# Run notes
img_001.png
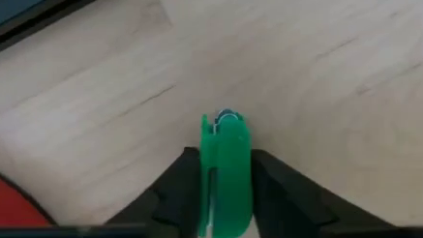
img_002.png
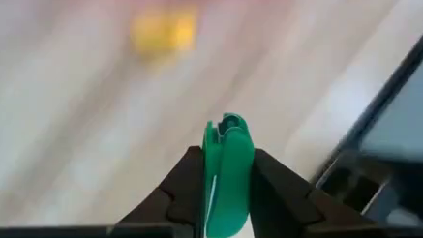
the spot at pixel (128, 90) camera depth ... 18.9 cm.
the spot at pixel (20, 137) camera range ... 17.3 cm.
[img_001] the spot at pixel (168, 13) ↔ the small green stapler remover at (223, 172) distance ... 4.5 cm.
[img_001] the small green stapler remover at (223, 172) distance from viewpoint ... 8.4 cm.
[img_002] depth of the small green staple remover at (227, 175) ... 9.1 cm.
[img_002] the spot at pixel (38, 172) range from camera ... 18.2 cm.
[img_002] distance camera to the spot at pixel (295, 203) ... 6.9 cm.
